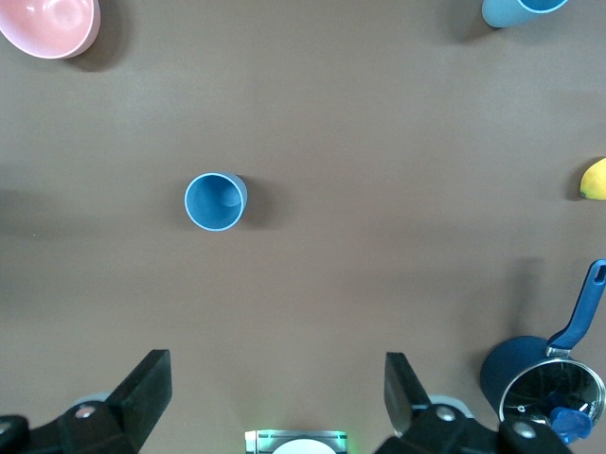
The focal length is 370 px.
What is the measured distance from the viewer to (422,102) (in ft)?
1.839

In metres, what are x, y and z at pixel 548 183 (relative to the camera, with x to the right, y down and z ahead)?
(0.396, -0.074, 0.591)

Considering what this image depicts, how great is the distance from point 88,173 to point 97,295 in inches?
8.38

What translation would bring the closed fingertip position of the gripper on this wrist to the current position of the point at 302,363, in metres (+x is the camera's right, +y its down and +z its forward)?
(0.006, 0.188, 0.507)

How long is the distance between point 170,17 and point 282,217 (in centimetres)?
33.9

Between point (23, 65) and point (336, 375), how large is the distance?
71.8cm

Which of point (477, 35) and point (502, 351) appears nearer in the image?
point (477, 35)

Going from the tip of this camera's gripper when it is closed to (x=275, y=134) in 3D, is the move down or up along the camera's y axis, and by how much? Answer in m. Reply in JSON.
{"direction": "up", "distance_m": 0.206}

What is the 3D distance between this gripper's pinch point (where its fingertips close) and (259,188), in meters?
0.451

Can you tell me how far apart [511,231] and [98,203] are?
68.8 cm

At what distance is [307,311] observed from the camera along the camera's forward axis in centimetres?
64.5

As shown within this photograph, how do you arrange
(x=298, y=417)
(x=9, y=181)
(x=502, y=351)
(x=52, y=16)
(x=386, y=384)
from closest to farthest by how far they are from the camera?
(x=386, y=384), (x=52, y=16), (x=9, y=181), (x=502, y=351), (x=298, y=417)

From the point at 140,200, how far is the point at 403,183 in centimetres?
42.9

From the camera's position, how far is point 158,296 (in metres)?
0.637

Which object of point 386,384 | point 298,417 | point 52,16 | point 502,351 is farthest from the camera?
point 298,417

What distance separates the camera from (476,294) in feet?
2.094

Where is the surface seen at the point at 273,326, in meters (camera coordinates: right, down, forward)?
(-0.057, 0.175, 0.652)

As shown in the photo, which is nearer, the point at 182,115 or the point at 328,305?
the point at 182,115

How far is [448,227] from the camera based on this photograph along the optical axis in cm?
60.9

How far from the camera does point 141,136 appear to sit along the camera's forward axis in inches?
22.51

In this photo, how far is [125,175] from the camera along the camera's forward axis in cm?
58.6

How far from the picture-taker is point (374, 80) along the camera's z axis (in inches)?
21.78

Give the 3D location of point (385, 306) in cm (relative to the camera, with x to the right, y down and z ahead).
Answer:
(14.1, 13.8, 64.3)

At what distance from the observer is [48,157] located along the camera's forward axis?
579mm

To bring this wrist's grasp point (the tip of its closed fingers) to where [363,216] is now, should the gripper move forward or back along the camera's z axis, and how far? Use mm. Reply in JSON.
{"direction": "forward", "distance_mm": 440}

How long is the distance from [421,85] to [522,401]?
0.549 m

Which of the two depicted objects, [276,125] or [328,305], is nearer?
[276,125]
